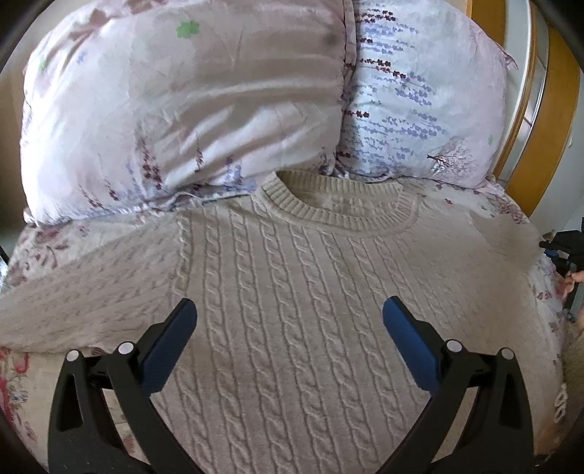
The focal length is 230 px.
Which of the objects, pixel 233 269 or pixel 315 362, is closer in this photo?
pixel 315 362

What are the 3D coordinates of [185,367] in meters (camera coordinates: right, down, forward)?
(-0.077, 0.095, 0.132)

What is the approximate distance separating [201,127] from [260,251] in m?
0.138

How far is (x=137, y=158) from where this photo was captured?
0.182 m

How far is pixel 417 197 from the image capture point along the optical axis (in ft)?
0.952

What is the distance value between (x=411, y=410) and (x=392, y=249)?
166 millimetres

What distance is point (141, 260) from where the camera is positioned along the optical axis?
19.4cm

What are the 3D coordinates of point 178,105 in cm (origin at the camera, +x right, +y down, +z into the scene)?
(-10.7, -12.6, 16.6)

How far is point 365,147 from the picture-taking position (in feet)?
0.949

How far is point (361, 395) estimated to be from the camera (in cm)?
12.6

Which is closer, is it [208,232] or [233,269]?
[233,269]

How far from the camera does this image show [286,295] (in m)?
0.182

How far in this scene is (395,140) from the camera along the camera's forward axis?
0.920 feet

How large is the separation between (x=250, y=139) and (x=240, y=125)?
19 millimetres

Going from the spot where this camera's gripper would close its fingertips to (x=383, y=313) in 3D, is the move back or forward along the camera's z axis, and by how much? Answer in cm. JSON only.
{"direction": "back", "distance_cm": 2.8}

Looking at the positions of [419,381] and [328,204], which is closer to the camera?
[419,381]

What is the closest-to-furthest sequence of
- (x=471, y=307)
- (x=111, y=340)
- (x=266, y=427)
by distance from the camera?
(x=266, y=427) < (x=111, y=340) < (x=471, y=307)

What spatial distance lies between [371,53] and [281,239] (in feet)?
0.934

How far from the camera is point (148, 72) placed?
13.2 centimetres

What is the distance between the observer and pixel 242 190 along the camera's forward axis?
25.5 cm

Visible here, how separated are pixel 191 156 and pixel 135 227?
0.359ft

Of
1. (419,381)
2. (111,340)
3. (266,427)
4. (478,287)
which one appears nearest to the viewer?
(419,381)

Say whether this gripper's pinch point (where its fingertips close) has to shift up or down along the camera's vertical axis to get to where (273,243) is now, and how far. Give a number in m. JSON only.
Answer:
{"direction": "up", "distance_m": 0.030}

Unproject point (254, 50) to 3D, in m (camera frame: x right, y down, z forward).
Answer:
(-0.036, -0.187, 0.162)

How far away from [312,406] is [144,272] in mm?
192

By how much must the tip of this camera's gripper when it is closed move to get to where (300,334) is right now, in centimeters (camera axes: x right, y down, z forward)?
(0.8, 3.8, 2.9)

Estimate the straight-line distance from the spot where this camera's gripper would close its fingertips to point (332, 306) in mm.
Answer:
63
